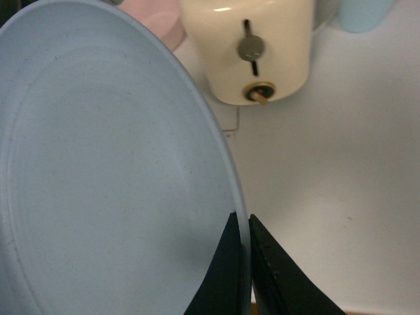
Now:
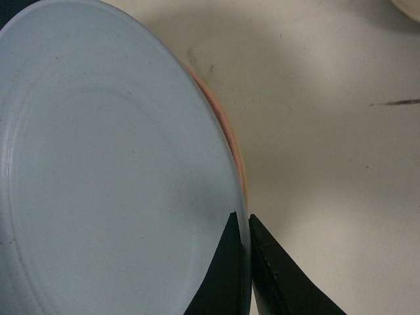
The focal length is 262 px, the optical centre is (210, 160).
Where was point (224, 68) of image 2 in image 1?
hidden
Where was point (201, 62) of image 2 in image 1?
hidden
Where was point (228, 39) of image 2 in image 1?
hidden
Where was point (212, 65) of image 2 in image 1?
hidden
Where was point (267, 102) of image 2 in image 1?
hidden
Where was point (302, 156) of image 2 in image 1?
hidden
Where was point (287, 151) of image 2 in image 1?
hidden
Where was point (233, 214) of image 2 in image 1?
on the gripper
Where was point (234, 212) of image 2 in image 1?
on the gripper
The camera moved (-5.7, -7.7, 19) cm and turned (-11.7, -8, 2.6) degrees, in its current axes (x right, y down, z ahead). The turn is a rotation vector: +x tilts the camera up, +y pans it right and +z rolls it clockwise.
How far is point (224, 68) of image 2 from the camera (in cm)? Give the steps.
Match in image 1: hidden, so can't triangulate
Depth ~ 19.2 cm
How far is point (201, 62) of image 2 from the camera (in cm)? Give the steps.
Match in image 1: hidden, so can't triangulate
Depth ~ 20.0 cm
